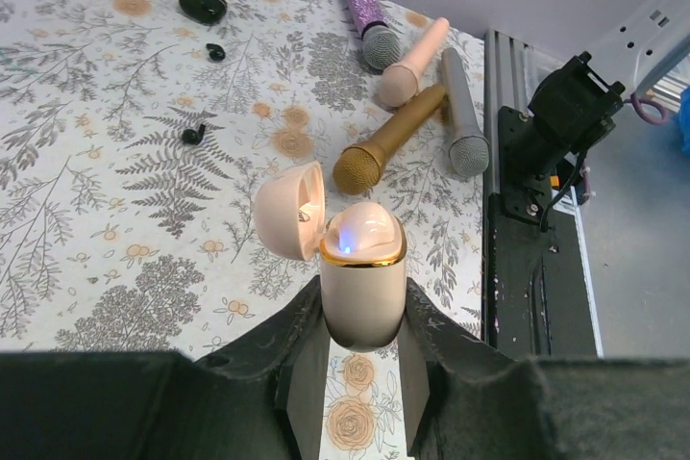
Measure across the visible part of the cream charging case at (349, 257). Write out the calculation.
Actual size ≈ 4.9 cm
Endpoints: (285, 170), (399, 324)
Size in the image = √((399 − 285)² + (324 − 170)²) = 192 px
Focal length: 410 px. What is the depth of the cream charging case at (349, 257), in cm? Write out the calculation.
Depth = focal length × actual size / size in the image = 410 × 4.9 / 192 = 10.5 cm
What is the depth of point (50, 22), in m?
0.440
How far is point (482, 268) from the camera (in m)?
0.458
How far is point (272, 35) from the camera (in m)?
0.540
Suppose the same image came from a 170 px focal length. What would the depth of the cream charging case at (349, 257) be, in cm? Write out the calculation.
Depth = focal length × actual size / size in the image = 170 × 4.9 / 192 = 4.3 cm
